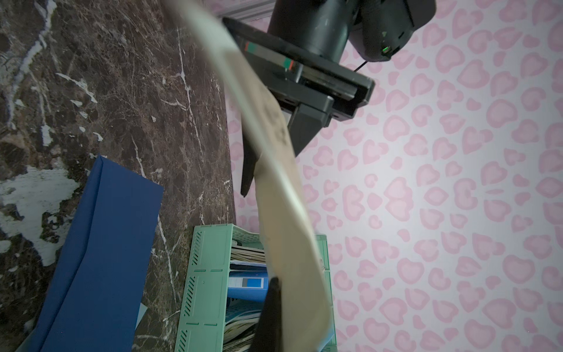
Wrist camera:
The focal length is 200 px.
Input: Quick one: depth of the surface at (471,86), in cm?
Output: Somewhere near 54.3 centimetres.
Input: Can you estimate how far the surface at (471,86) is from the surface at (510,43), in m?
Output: It comes to 0.130 metres.
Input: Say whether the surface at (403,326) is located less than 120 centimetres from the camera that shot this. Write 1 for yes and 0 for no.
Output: 1
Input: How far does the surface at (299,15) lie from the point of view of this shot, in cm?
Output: Depth: 12.6 centimetres.
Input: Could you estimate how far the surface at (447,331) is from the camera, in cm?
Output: Somewhere near 56.1 centimetres.
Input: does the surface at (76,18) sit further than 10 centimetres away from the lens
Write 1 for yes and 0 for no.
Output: 1
